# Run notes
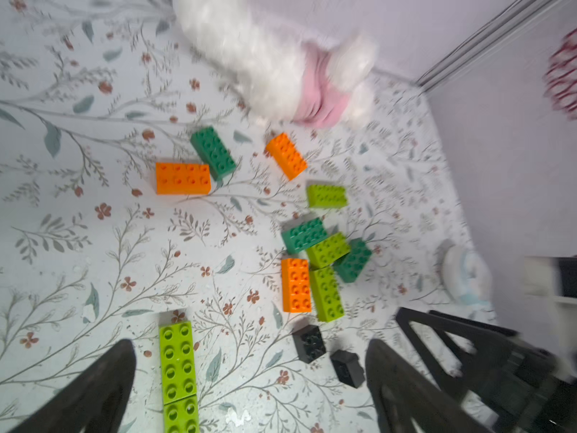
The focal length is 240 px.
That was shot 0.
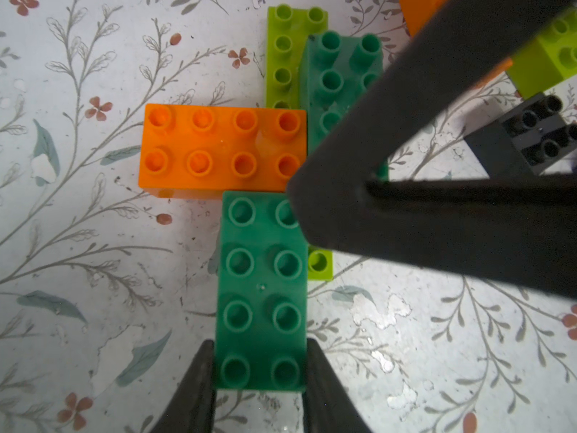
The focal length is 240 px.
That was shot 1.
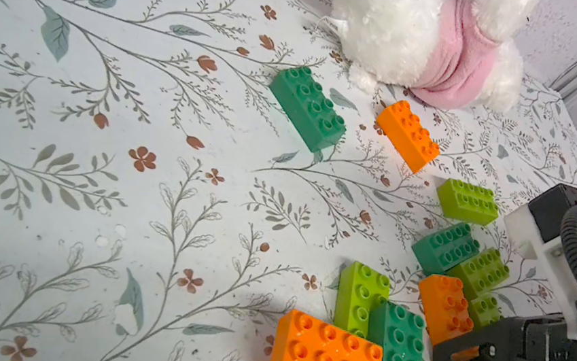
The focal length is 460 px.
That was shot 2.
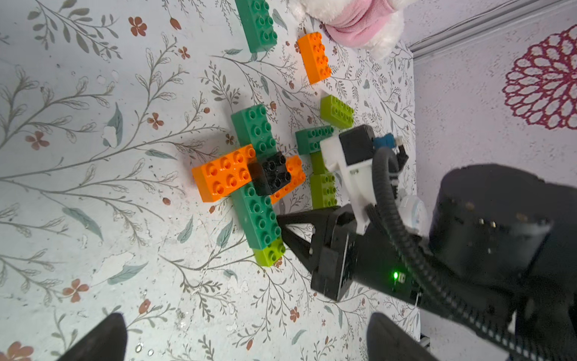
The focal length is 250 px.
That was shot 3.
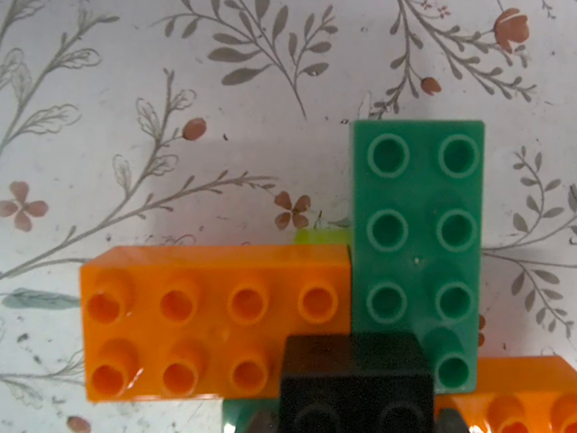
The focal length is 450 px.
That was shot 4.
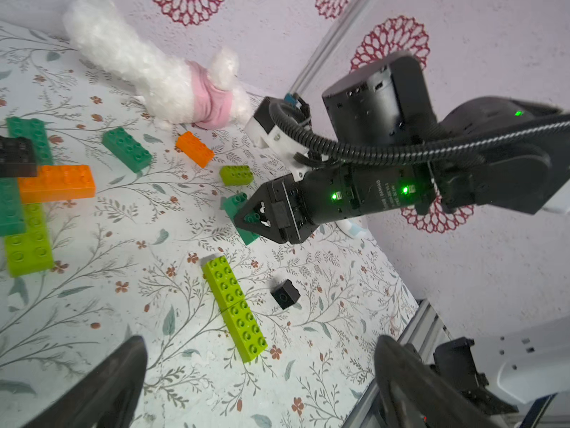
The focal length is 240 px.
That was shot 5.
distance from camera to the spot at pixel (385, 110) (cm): 18.0
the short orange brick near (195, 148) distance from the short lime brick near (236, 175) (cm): 8.5
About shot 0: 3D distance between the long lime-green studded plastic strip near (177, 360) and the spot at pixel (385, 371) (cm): 21.6
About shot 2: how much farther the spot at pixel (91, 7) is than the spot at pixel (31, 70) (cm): 5.0
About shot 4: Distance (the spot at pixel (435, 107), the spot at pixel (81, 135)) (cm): 10.7
